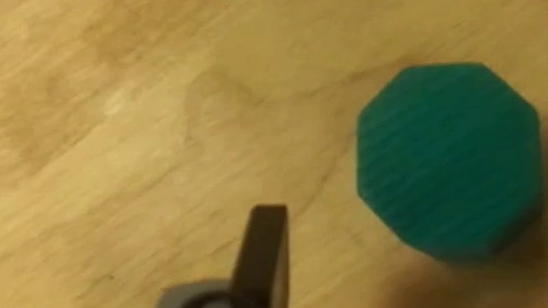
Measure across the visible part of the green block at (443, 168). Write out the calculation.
Physical size ≈ 4.0 cm
Edges: (388, 227), (517, 91)
Size in the image = sqrt((517 - 388)^2 + (227 - 91)^2) = 187 px
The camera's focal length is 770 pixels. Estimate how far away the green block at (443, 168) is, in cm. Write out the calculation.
Depth = focal length * physical size / size in the image = 770 * 4.0 / 187 = 16.5 cm
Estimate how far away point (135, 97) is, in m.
0.220
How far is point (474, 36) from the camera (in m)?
0.198
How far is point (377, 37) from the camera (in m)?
0.205
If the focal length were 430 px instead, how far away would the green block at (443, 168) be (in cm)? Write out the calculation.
Depth = focal length * physical size / size in the image = 430 * 4.0 / 187 = 9.2 cm
